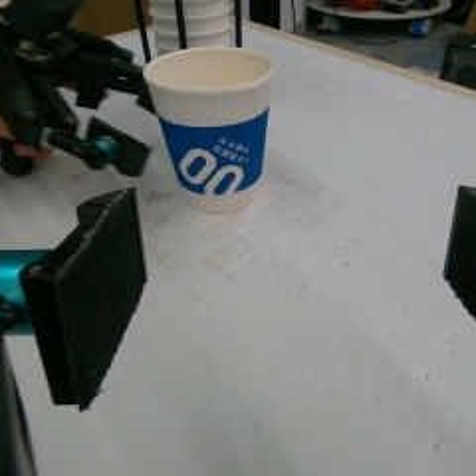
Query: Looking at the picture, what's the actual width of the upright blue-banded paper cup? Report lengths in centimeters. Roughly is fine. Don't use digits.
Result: six centimetres
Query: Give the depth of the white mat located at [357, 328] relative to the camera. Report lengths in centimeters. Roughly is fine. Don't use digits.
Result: twenty-two centimetres
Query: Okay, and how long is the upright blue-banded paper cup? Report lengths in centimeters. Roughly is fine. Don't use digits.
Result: eleven centimetres
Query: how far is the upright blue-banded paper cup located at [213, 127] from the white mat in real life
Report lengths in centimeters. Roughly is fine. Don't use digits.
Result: fourteen centimetres
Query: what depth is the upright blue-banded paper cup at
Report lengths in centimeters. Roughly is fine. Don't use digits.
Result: twenty-five centimetres
